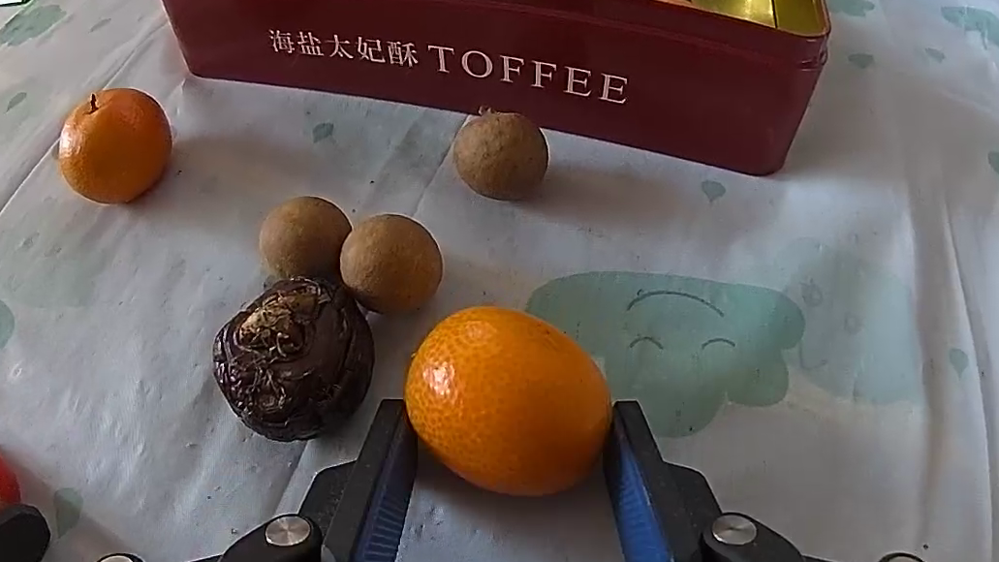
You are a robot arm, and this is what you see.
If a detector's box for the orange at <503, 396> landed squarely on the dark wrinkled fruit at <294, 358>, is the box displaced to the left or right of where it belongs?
left
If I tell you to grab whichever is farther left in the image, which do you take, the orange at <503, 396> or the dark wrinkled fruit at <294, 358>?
the dark wrinkled fruit
